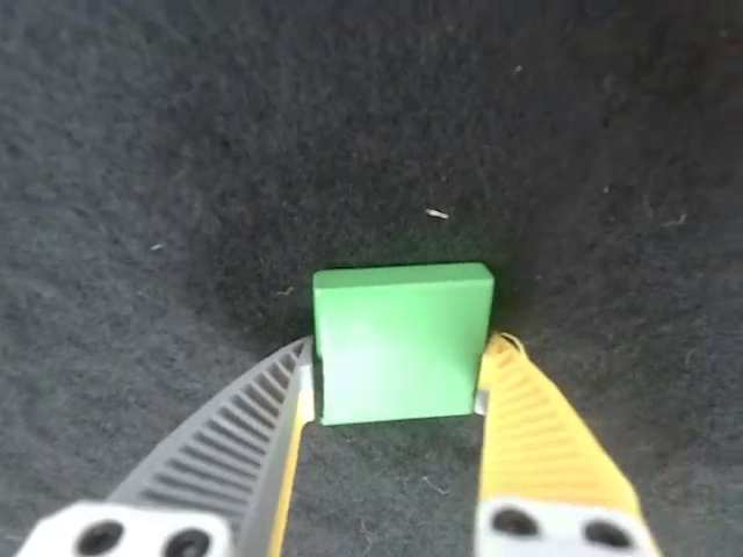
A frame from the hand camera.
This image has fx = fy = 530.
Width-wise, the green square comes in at 3.4 centimeters.
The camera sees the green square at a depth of 10.3 centimeters.
